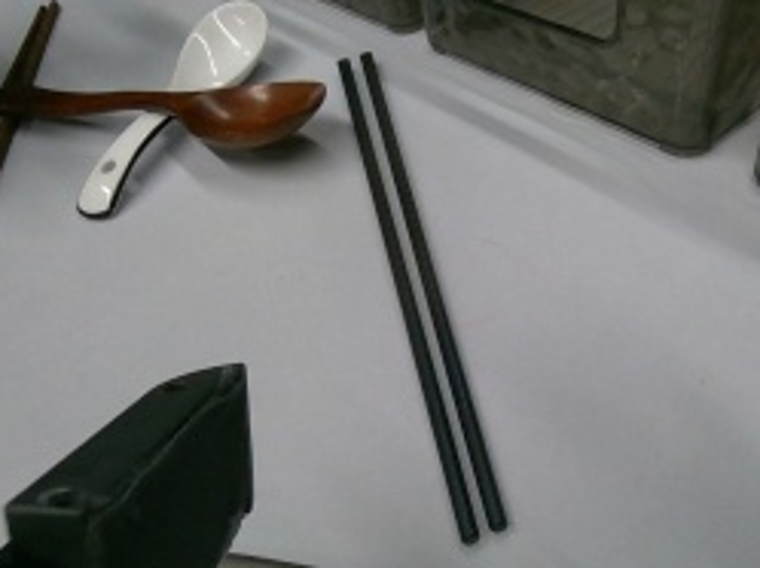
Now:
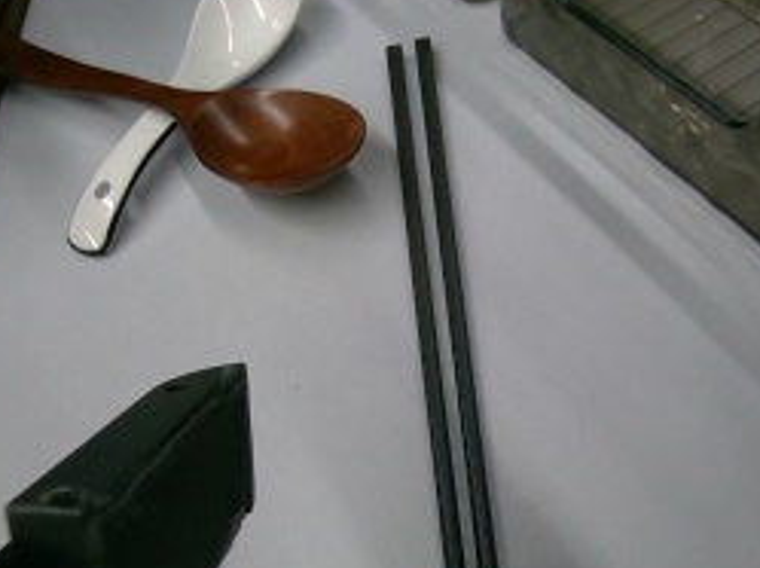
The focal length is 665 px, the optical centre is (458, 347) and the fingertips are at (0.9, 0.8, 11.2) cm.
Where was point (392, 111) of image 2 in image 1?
[346, 101]
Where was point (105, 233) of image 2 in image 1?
[109, 201]
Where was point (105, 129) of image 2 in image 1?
[106, 140]
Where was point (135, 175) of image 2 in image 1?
[135, 156]
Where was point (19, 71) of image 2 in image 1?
[31, 109]
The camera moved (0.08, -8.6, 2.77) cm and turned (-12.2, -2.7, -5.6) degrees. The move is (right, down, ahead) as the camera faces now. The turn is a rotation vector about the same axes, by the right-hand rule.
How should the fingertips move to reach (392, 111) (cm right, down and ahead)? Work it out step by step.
Same point in image 1: (346, 101)
Lens distortion: small
Corrected for the turn = (346, 101) rotated by (12.2, 2.7, 5.6) degrees = (402, -84)
Shift in y = -84 - 111 = -195 px
Pixels from centre = -84 - 347 = -431 px
Depth = (focal length * move down - pixels from centre * move ahead) / shift = (665 * (-8.6) - (-431) * 2.77) / (-195) = (-5719 - (-1193.87)) / (-195) = -4525.13 / (-195) = 23.2 cm
Right of the camera = (x - centre x) * depth / focal length = (392 - 458) * 23.2 / 665 = -2.3 cm
Down from the camera = (y - centre y) * depth / focal length = (111 - 347) * 23.2 / 665 = -8.2 cm
From the fingertips = (right, down, depth) - fingertips = (-2.3, -8.2, 23.2) - (0.9, 0.8, 11.2) = (-3.2, -9.0, 12.0) cm
Is that point where the fingertips would close? no
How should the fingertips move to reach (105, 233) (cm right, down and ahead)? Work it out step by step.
Same point in image 1: (109, 201)
Lens distortion: small
Corrected for the turn = (109, 201) rotated by (12.2, 2.7, 5.6) degrees = (146, 14)
Shift in y = 14 - 233 = -219 px
Pixels from centre = 14 - 347 = -333 px
Depth = (focal length * move down - pixels from centre * move ahead) / shift = (665 * (-8.6) - (-333) * 2.77) / (-219) = (-5719 - (-922.41)) / (-219) = -4796.59 / (-219) = 21.9 cm
Right of the camera = (x - centre x) * depth / focal length = (105 - 458) * 21.9 / 665 = -11.6 cm
Down from the camera = (y - centre y) * depth / focal length = (233 - 347) * 21.9 / 665 = -3.8 cm
From the fingertips = (right, down, depth) - fingertips = (-11.6, -3.8, 21.9) - (0.9, 0.8, 11.2) = (-12.5, -4.6, 10.7) cm
Is that point where the fingertips would close? no
